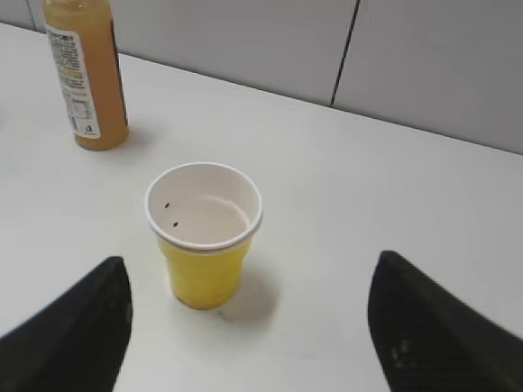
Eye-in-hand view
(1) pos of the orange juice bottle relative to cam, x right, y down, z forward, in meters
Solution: (-0.133, -0.130, 0.331)
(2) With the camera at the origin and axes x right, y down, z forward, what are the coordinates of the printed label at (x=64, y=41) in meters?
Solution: (-0.146, -0.120, 0.336)
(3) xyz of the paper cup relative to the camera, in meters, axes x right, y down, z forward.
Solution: (-0.038, 0.003, 0.303)
